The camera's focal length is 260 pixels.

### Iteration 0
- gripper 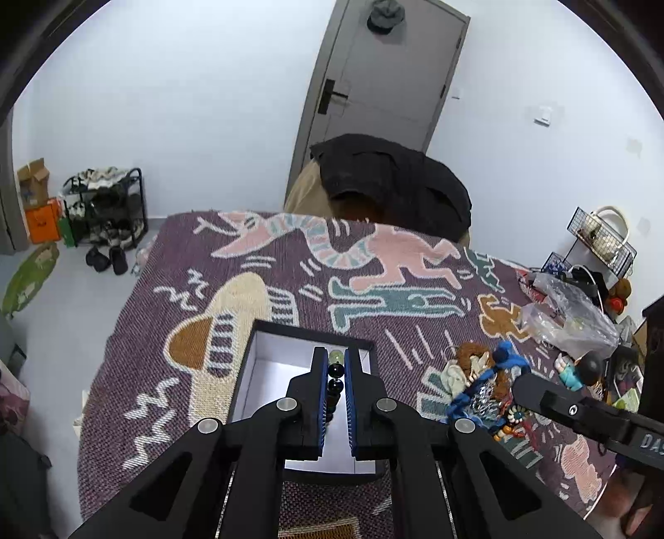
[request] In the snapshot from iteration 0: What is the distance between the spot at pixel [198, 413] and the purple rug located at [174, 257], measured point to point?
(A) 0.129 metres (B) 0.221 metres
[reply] B

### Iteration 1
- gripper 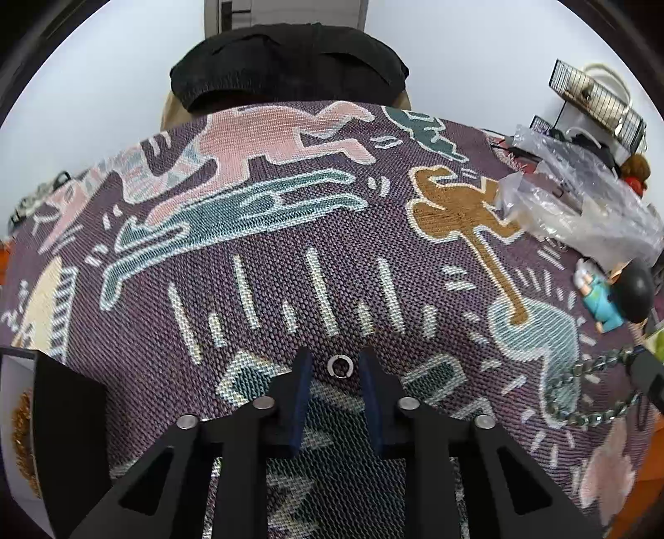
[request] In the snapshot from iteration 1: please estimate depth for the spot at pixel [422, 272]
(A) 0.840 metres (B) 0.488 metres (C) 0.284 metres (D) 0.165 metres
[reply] D
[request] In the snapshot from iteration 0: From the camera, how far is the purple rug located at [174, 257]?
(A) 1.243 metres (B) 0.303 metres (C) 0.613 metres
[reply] B
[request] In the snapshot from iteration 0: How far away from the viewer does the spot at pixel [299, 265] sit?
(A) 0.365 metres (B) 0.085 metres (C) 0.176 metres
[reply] A
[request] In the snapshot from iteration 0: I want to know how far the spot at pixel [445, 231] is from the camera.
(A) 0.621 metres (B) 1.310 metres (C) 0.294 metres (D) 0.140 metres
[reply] A
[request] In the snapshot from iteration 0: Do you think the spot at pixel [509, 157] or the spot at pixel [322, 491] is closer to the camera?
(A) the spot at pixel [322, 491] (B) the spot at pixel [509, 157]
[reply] A
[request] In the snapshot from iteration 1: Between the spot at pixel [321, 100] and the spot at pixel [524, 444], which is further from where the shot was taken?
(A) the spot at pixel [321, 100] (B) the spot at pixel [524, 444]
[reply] A
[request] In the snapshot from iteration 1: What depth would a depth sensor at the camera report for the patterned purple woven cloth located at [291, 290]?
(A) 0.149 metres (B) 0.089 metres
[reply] A
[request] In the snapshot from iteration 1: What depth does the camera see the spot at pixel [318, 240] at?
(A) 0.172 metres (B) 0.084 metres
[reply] A
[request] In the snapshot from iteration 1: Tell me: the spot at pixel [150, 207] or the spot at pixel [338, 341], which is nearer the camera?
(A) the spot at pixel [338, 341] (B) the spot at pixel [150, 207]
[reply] A
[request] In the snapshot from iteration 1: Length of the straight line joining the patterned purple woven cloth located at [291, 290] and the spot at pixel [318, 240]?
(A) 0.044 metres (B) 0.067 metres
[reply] A
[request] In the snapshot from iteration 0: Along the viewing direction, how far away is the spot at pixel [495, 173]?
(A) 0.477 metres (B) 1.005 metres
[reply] B
